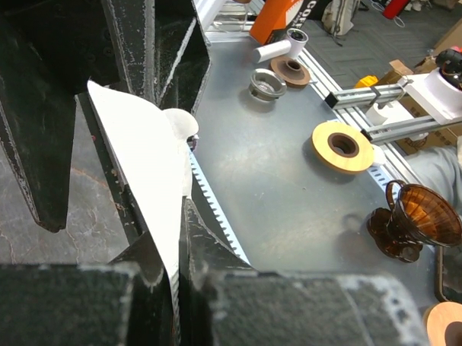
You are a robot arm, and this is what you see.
- object width the tape roll @ (x=342, y=147): 117 millimeters.
- distance from camera to the tape roll @ (x=342, y=147): 635 millimeters.
